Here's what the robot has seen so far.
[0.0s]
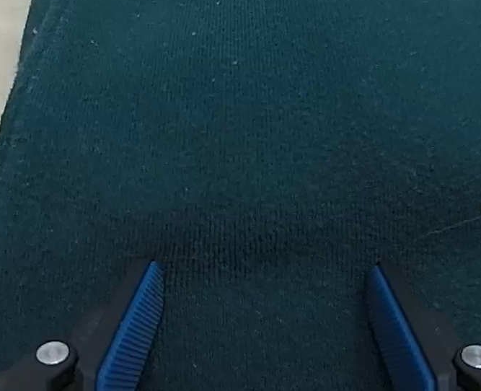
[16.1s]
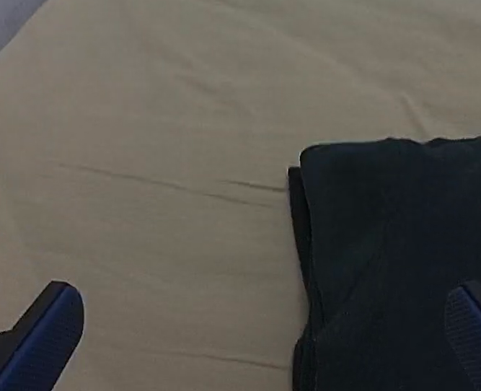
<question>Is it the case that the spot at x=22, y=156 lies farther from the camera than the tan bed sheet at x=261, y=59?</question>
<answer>no</answer>
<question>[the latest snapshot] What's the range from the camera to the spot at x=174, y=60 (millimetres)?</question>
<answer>458 mm</answer>
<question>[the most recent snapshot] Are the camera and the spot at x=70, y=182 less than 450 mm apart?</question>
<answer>yes</answer>
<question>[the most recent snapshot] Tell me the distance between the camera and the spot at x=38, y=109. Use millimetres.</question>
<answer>417 mm</answer>
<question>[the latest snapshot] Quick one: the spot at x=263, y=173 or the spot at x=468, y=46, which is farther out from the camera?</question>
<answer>the spot at x=468, y=46</answer>
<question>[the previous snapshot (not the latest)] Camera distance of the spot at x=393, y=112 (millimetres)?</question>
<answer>143 mm</answer>
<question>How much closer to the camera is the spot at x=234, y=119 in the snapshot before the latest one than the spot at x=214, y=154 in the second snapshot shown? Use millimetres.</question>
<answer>207 mm</answer>
